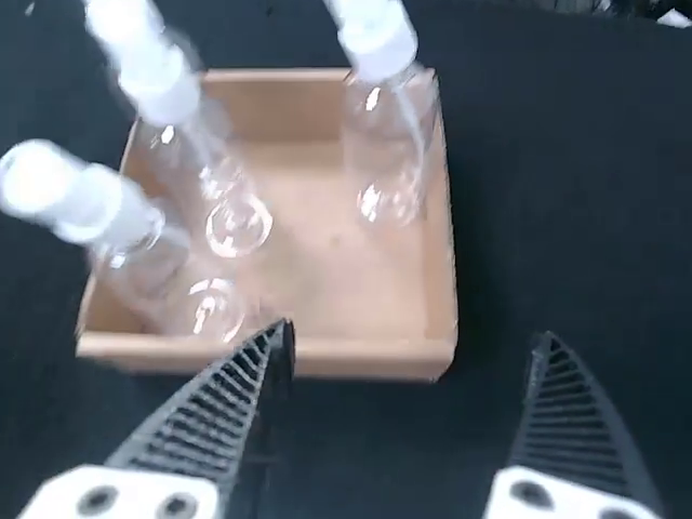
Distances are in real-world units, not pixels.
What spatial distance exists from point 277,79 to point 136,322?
0.143m

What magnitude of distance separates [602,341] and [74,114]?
34.0 cm

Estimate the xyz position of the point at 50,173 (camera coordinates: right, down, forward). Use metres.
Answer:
(-0.078, -0.022, 0.132)

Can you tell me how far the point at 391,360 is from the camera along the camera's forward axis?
199mm

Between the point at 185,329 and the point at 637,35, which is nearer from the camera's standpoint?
the point at 185,329

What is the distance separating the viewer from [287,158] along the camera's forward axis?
11.56 inches

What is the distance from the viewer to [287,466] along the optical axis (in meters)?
0.228

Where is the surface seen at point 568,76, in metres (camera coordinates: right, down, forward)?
(0.138, -0.108, 0.298)

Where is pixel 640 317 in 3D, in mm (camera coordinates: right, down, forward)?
(147, 30, 241)

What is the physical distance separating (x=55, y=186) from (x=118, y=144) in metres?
0.193

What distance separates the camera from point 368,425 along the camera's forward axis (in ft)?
0.759

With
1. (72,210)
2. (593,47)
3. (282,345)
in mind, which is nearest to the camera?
(282,345)

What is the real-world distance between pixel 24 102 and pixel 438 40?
10.94 inches

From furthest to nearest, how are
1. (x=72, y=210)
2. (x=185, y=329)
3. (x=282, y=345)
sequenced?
(x=185, y=329), (x=72, y=210), (x=282, y=345)

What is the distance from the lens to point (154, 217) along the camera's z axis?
0.575ft

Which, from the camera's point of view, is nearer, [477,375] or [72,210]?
[72,210]

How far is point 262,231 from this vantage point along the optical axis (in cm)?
27.5

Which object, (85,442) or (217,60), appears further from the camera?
(217,60)

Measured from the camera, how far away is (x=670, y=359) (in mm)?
233

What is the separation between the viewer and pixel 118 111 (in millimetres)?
319

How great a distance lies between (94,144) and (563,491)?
0.321m

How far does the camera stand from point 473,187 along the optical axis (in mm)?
275

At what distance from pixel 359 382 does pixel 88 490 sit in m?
0.174
